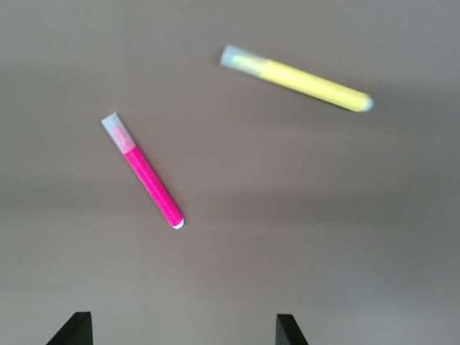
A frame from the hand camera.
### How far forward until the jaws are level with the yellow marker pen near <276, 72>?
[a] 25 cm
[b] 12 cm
b

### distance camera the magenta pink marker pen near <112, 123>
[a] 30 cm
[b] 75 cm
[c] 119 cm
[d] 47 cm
a

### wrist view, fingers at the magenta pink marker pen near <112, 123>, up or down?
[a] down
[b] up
b

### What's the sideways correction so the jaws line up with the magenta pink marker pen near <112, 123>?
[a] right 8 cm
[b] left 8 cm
b

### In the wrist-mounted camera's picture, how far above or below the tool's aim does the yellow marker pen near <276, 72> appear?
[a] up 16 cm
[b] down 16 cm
a

